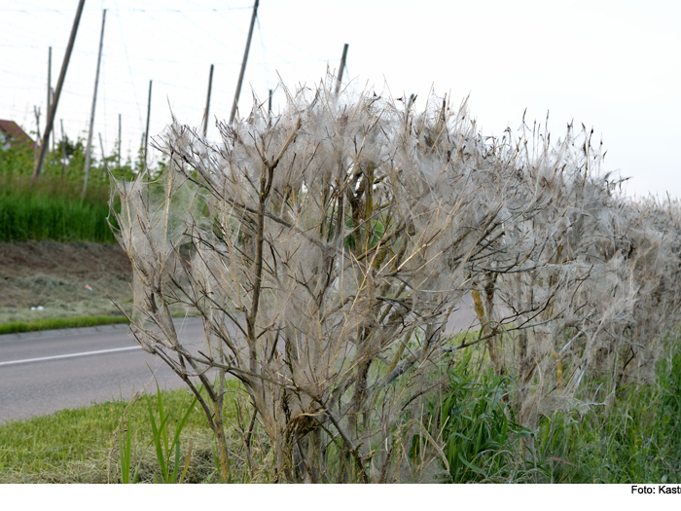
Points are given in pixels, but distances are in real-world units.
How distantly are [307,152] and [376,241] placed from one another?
57cm

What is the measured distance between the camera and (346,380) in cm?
219

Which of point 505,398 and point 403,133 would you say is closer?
point 403,133

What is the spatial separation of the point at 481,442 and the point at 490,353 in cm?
95

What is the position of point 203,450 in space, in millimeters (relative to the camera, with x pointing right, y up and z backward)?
(-828, -1178, -3335)

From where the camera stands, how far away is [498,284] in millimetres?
3944

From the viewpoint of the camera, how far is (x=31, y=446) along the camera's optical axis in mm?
3711

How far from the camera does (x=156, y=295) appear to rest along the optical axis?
2.22m

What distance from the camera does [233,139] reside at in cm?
227

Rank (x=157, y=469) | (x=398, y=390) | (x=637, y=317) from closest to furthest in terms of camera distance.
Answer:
(x=398, y=390)
(x=157, y=469)
(x=637, y=317)

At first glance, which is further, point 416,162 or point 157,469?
point 157,469

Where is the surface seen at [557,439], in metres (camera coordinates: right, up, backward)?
(1.43, -1.21, -3.65)

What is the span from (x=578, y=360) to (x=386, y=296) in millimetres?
2776

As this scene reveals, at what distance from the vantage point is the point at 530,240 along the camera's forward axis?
8.96 feet

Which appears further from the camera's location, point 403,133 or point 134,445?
point 134,445

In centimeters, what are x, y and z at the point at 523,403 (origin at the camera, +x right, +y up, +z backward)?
(106, -86, -322)

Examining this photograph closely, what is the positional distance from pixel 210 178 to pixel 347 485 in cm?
137

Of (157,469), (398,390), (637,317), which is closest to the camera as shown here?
(398,390)

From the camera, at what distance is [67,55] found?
14.7 meters

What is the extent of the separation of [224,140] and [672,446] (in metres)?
4.71

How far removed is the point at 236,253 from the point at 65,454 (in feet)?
7.05

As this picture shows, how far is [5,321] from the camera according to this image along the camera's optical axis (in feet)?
33.0

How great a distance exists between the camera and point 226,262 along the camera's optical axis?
237 centimetres
